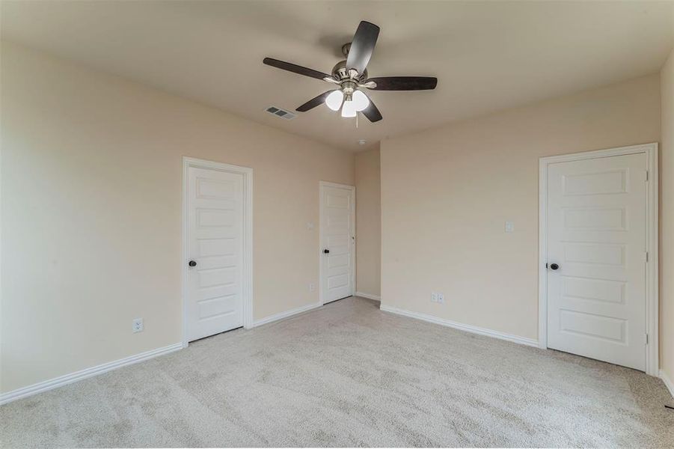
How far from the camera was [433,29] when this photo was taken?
1.94m

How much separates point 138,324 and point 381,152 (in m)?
3.73

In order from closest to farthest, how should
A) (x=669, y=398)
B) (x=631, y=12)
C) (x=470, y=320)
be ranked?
(x=631, y=12) → (x=669, y=398) → (x=470, y=320)

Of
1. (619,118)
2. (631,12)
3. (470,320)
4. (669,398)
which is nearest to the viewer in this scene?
(631,12)

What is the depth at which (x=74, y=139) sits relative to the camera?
239 centimetres

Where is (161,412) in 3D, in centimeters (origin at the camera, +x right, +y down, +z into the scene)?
(-124, 133, 200)

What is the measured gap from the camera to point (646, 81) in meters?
2.52

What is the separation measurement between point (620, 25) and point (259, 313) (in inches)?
168

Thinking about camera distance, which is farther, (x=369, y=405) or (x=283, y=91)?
(x=283, y=91)

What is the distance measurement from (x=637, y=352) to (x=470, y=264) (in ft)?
5.18

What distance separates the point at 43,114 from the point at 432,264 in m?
4.24

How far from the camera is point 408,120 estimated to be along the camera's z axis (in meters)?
3.56

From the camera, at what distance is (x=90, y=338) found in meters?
2.46

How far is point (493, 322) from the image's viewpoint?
3.35 metres

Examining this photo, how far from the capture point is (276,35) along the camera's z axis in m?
2.02

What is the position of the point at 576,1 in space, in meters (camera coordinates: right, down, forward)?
(1.45, -1.35, 1.71)

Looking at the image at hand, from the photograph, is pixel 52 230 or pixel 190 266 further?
pixel 190 266

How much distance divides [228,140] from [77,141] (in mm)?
1391

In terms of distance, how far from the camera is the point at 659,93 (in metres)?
2.47

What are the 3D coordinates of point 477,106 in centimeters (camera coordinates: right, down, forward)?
(157, -132, 315)

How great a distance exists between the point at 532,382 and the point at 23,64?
481cm

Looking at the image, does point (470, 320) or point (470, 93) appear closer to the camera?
point (470, 93)

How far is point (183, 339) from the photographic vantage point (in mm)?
3031
